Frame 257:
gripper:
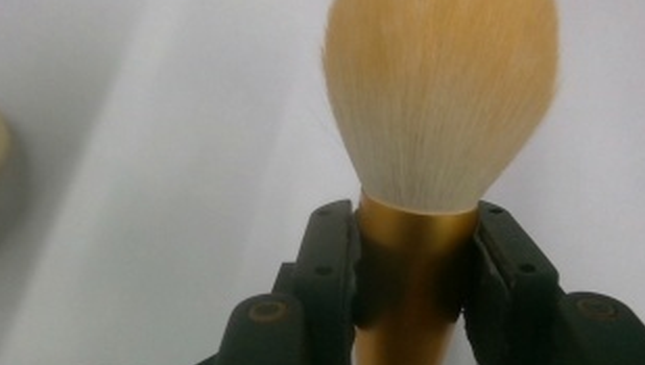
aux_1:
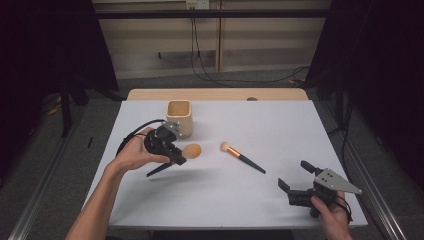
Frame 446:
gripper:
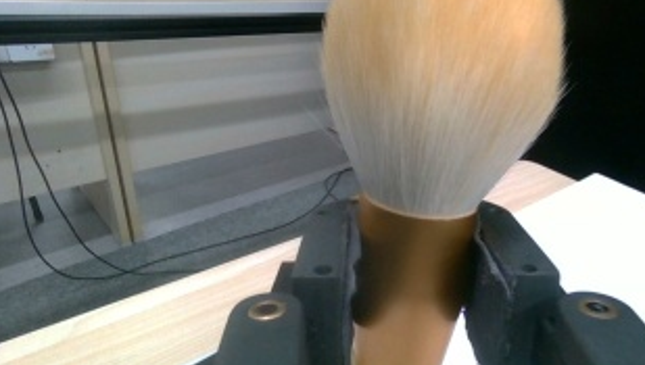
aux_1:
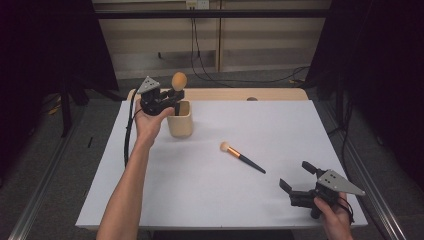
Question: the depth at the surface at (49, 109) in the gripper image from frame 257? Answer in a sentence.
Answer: It's about 19.2 centimeters away.

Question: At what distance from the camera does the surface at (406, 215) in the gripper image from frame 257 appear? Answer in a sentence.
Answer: The depth is 7.8 centimeters.

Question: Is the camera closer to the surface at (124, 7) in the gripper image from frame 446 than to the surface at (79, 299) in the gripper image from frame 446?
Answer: yes

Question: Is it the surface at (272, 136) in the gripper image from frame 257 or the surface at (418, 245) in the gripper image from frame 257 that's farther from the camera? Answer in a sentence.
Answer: My answer is the surface at (272, 136) in the gripper image from frame 257.

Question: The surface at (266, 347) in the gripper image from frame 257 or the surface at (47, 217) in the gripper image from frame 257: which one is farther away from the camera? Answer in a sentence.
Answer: I think the surface at (47, 217) in the gripper image from frame 257.

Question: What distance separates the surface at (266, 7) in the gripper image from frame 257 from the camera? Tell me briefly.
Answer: Close to 21.1 centimeters.

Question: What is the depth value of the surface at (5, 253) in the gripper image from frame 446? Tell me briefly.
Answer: Somewhere near 139.0 centimeters.

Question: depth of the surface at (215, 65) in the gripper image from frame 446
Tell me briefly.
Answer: Close to 140.3 centimeters.

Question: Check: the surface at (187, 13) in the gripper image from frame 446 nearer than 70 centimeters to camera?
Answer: no

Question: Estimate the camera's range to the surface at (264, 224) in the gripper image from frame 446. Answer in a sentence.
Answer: I'd estimate 162.0 centimeters.

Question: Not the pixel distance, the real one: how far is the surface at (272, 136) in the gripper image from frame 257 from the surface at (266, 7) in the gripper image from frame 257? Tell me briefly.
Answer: Somewhere around 6.3 centimeters.

